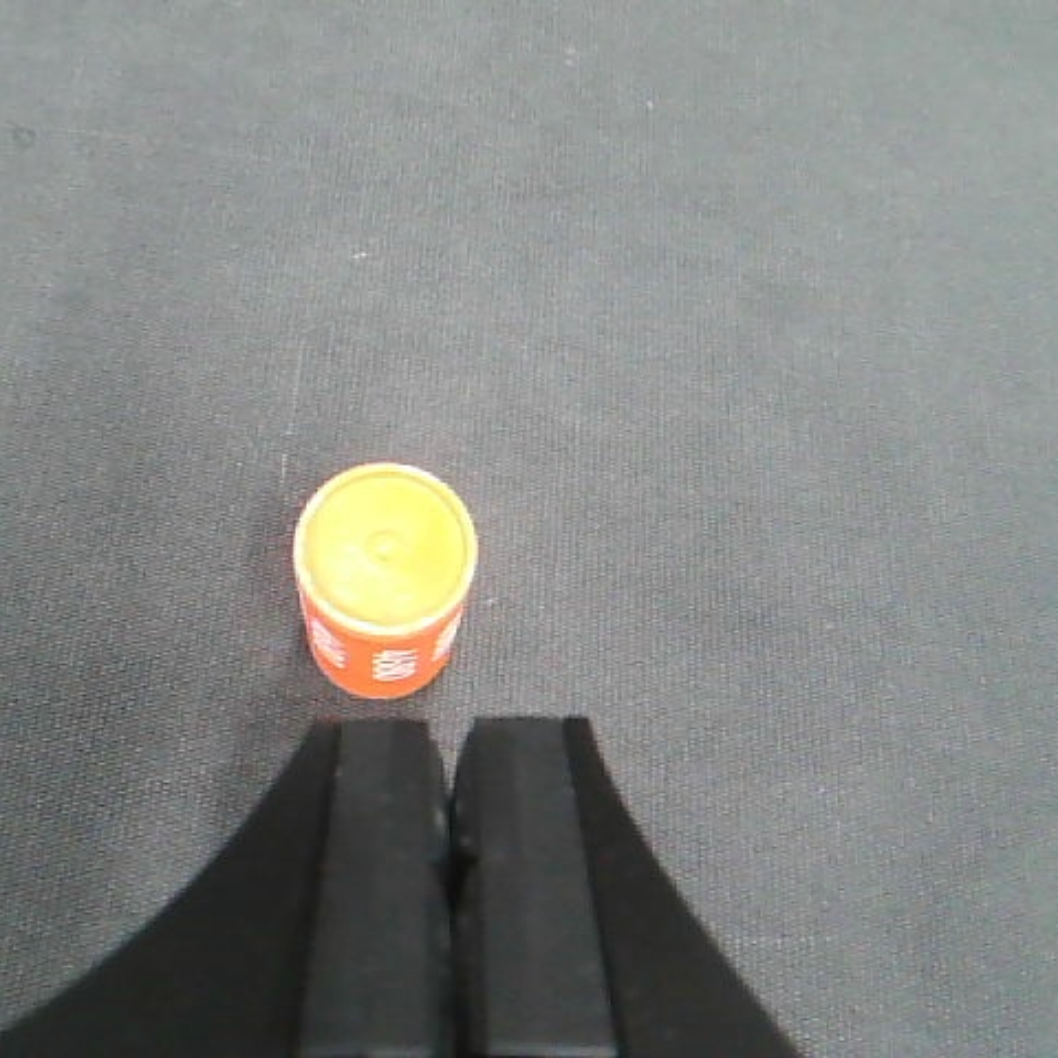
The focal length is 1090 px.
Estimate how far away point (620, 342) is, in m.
0.383
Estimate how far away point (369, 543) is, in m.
0.267
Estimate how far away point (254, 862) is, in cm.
8.8
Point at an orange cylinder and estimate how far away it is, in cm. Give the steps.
Position in the image: (384, 538)
Endpoints: (298, 580), (470, 580)
Apparent size = 470 - 298 = 172 px
Physical size ~ 4.2 cm
Depth = focal length * physical size / apparent size = 1090 * 4.2 / 172 = 26.6 cm
